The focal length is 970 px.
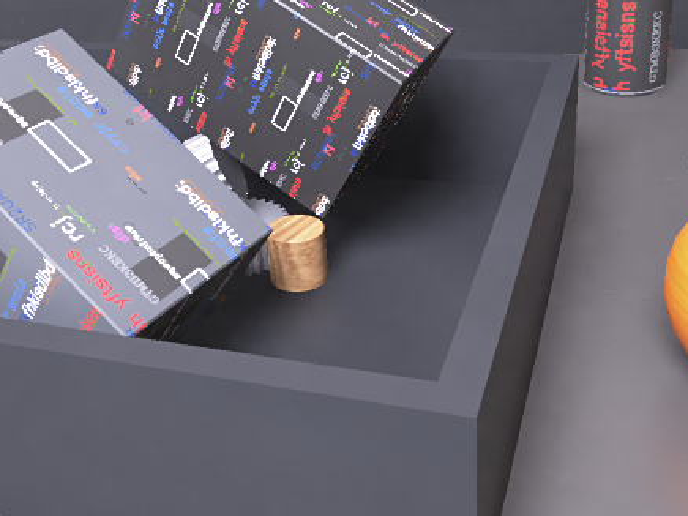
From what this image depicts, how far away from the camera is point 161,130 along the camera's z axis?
389 mm

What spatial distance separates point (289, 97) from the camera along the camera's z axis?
416mm

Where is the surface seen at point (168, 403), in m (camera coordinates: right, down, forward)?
(-0.052, 0.043, 0.286)

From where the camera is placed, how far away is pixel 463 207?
0.52m

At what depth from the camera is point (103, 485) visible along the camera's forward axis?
0.31 metres

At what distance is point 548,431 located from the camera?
364 mm

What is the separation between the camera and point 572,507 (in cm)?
33.1

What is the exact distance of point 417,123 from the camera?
20.99 inches

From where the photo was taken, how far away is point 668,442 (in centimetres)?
35.6

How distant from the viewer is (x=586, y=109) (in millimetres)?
635

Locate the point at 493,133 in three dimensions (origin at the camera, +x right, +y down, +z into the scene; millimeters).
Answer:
(80, -67, 523)

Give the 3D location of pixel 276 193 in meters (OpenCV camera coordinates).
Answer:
(-0.038, -0.037, 0.545)
